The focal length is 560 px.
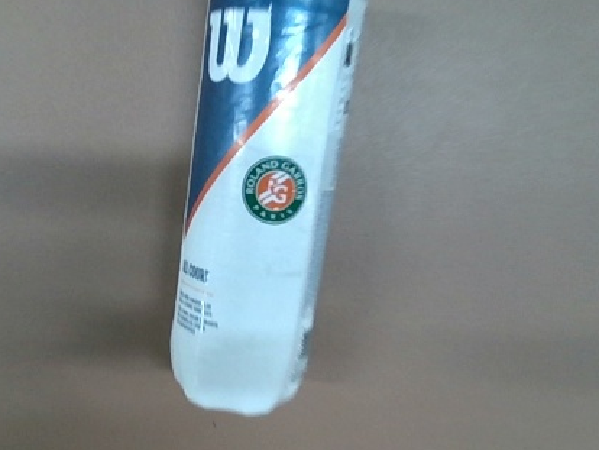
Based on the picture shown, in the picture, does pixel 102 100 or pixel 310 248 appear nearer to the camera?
pixel 310 248

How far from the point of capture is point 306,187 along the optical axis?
262 millimetres

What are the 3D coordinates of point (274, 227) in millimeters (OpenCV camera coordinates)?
(-12, 2, 260)

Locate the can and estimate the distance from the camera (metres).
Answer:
(261, 201), 0.257 metres

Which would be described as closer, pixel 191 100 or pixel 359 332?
pixel 191 100

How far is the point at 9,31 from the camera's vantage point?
302mm

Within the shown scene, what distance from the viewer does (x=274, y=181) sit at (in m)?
0.256

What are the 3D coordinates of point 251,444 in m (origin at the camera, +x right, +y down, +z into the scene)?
(-0.031, 0.141, 0.346)

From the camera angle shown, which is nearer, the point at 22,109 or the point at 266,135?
the point at 266,135

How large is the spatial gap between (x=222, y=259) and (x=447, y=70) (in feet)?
0.526

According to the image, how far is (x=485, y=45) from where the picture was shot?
314 mm

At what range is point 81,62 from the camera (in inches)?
12.08

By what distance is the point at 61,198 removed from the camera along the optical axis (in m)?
0.318

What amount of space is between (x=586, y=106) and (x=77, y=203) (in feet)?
0.940

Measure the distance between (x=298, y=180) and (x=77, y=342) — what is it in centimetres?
18.1

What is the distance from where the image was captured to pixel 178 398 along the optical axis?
34.0 cm

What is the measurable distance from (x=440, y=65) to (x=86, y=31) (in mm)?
192

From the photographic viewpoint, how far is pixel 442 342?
340 millimetres
